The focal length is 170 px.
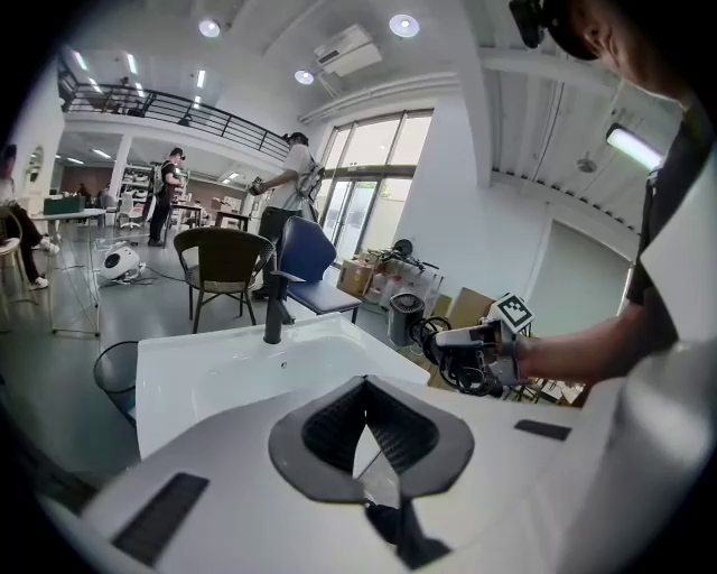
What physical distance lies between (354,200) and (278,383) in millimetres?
4534

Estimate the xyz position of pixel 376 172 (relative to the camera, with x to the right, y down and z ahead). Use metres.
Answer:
(0.381, -2.779, 3.573)

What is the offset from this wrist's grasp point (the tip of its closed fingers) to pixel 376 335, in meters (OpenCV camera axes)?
(0.160, 0.450, 1.632)

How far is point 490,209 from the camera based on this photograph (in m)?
2.091

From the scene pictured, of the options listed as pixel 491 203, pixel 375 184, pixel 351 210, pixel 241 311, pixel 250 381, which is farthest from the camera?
pixel 351 210

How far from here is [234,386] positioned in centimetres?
24.4

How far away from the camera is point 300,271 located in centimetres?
102.6

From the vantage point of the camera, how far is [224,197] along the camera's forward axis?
195.96 inches

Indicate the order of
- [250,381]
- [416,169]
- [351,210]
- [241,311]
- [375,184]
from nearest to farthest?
[250,381] < [241,311] < [416,169] < [375,184] < [351,210]

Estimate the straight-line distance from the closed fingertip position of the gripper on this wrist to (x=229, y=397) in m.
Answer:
0.294

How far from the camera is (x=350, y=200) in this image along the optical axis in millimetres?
4169

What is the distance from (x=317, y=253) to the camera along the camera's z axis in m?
1.106

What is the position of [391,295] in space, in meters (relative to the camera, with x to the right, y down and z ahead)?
(0.460, 0.110, 2.518)

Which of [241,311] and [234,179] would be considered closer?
[241,311]

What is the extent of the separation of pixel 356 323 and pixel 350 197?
3.630 metres

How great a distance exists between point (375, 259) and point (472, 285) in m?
1.591

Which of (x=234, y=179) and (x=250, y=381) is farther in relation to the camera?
(x=234, y=179)

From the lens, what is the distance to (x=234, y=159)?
3699mm

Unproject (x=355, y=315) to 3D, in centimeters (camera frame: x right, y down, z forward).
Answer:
(-3.5, 18.0, 109.6)

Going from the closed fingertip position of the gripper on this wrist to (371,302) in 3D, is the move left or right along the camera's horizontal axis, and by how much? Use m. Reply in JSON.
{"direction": "right", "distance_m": 0.159}

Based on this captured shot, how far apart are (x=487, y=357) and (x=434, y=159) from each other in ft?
11.738

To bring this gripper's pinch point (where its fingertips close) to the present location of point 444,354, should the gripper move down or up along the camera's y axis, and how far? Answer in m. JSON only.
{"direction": "down", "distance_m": 0.061}

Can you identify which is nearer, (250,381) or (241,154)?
(250,381)

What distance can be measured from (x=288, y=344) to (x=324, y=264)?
84.8 centimetres

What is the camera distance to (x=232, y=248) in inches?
25.69

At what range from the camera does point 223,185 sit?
4764mm

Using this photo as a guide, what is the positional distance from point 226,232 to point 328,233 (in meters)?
4.267
